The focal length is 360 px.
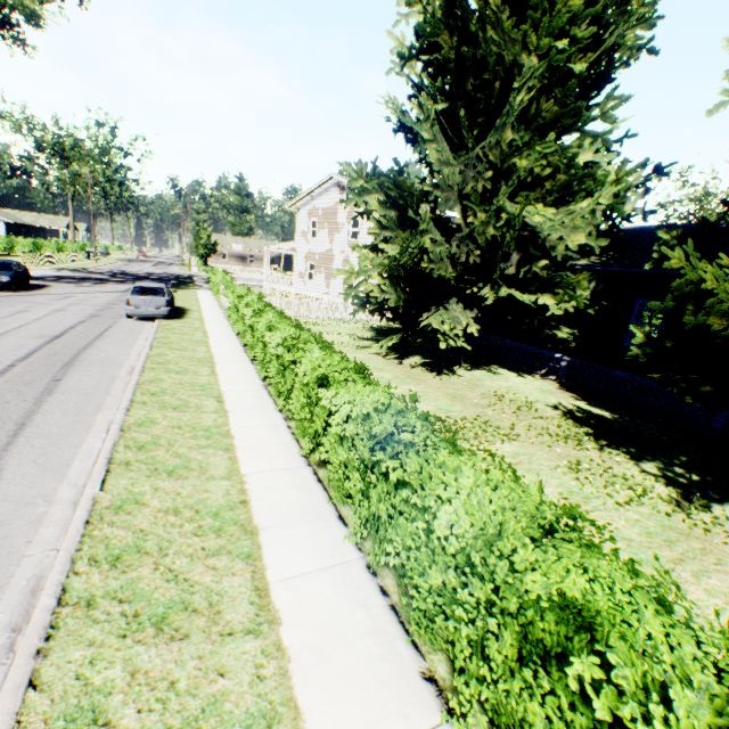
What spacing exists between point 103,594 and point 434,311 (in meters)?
12.1

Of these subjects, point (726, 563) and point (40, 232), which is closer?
point (726, 563)

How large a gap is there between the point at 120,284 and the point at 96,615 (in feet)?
110

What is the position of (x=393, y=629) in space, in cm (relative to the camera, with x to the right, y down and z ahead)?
(29, 265, 365)

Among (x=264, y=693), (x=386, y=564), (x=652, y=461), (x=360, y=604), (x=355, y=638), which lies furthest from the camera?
(x=652, y=461)

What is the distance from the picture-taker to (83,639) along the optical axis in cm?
323

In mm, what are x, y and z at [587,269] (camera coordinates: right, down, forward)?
(7770, -3319, 12719)

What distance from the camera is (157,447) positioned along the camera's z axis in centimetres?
644

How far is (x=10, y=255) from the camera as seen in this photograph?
4794 centimetres

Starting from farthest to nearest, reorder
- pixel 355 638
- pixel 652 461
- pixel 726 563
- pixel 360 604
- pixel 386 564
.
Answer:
pixel 652 461 → pixel 726 563 → pixel 386 564 → pixel 360 604 → pixel 355 638

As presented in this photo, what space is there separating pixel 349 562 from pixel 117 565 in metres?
2.56

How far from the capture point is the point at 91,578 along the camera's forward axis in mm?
3822

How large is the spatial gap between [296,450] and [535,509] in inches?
180

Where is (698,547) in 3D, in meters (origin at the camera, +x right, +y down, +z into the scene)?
(5.11, 2.80, 5.57)

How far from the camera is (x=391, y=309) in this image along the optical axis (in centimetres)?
1694

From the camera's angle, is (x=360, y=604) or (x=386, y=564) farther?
(x=386, y=564)

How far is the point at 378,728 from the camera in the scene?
2.85 m

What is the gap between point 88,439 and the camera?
6.66m

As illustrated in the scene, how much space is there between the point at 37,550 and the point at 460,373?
1274 cm

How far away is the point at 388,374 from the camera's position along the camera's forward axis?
13008mm

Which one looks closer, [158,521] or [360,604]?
[360,604]

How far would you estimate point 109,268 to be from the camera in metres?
46.0

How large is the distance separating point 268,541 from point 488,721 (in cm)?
283
